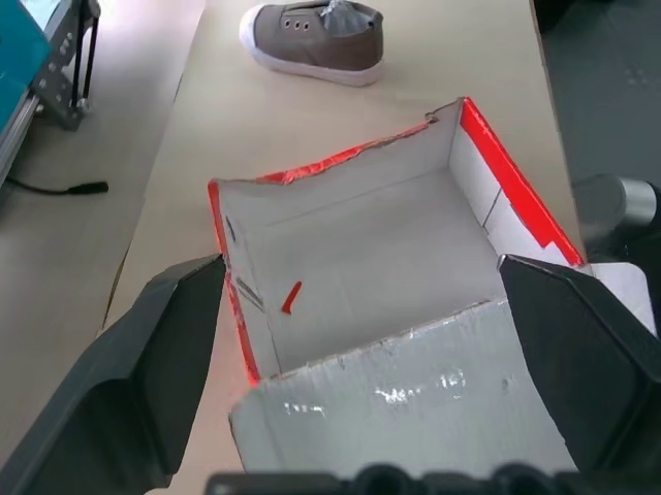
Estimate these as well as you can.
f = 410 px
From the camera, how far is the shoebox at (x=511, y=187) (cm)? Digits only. 25.3
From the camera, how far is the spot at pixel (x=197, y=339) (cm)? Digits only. 8.4
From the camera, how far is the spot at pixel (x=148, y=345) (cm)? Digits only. 6.4
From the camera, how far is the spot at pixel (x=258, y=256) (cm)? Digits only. 30.6
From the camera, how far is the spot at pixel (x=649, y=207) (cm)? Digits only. 40.9
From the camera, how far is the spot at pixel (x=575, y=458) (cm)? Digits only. 7.5
